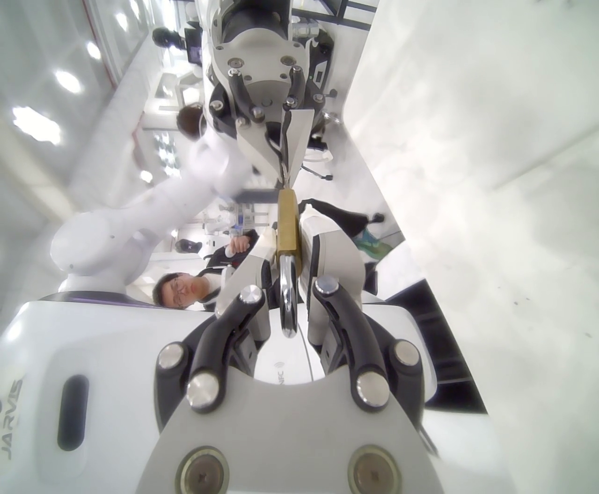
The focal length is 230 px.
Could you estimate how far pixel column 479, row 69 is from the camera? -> around 19.4 centimeters
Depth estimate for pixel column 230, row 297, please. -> around 8.7 centimeters
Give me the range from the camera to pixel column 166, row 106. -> around 412.7 centimeters
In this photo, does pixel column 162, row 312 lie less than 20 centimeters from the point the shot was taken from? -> nope
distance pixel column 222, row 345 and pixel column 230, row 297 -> around 2.3 centimeters
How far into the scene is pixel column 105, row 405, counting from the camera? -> around 21.3 centimeters
